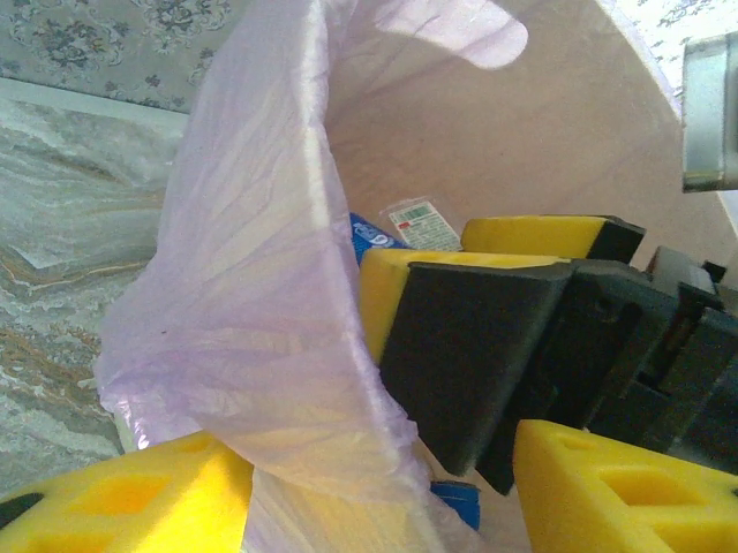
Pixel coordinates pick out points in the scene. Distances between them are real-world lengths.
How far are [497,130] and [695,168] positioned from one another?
0.507 ft

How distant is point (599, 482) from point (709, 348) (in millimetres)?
52

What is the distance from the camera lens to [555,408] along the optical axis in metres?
0.104

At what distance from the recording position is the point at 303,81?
0.070 meters

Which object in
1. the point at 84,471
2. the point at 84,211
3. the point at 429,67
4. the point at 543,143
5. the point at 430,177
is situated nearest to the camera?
the point at 84,471

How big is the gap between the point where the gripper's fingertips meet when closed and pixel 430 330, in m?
0.030

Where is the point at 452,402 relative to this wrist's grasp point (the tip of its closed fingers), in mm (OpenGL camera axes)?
(17, 5, -15)

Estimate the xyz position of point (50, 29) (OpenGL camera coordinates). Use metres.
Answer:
(-0.220, 0.168, -0.303)

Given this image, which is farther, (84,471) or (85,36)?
(85,36)

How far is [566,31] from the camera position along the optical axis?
8.25 inches

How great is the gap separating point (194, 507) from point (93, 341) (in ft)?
0.936

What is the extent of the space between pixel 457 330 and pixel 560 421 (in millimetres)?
32

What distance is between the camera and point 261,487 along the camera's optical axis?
0.085 meters

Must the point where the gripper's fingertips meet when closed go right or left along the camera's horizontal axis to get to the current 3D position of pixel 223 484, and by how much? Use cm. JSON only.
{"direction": "left", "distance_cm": 2.7}

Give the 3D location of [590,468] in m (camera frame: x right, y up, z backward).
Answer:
(0.033, -0.029, -0.069)

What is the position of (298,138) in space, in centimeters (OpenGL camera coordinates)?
(-1.1, 2.1, -6.7)

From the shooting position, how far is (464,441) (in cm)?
10.8

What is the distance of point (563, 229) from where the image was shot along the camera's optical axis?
0.533 ft

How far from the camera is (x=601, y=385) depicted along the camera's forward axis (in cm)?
9.7

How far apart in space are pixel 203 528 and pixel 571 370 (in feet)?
0.259

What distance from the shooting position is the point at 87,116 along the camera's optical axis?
34.1 centimetres

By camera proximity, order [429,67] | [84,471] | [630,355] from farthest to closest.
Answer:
[429,67], [630,355], [84,471]

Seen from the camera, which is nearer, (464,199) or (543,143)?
(543,143)

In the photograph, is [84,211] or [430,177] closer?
[430,177]

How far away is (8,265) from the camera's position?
285mm

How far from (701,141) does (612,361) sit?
67mm

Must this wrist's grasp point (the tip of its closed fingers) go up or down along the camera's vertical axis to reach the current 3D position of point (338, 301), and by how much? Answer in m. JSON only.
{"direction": "up", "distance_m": 0.032}
